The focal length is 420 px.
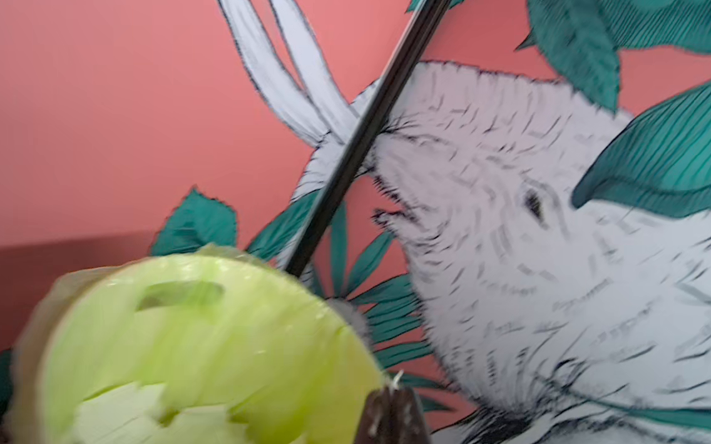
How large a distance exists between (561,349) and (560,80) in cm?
38.4

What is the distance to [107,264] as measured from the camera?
1.847 feet

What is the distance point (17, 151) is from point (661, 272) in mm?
758

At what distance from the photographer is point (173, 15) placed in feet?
1.422

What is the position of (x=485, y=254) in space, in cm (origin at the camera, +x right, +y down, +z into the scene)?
(21.7, 4.6, 69.5)

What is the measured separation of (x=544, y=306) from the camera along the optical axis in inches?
25.55

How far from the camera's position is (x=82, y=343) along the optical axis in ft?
1.138

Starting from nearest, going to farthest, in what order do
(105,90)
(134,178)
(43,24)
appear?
(43,24), (105,90), (134,178)

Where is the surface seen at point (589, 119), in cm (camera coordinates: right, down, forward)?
(35.1, -14.4, 59.5)

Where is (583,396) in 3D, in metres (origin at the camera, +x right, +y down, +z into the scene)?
(0.334, 0.235, 0.627)

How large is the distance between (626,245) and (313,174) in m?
0.514

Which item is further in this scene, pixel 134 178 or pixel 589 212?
pixel 589 212

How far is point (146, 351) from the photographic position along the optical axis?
0.437 metres

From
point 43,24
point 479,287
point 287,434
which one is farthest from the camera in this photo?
point 479,287

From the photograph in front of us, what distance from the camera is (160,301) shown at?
41.3cm

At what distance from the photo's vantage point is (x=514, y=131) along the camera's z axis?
658mm

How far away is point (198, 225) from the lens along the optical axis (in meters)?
0.642

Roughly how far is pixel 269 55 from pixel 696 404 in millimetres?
708

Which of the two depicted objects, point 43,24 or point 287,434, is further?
point 287,434

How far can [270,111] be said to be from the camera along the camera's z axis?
2.001ft

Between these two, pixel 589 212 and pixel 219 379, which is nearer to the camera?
pixel 219 379

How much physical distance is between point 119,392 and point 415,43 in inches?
24.83

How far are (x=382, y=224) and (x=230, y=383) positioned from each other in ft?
1.291
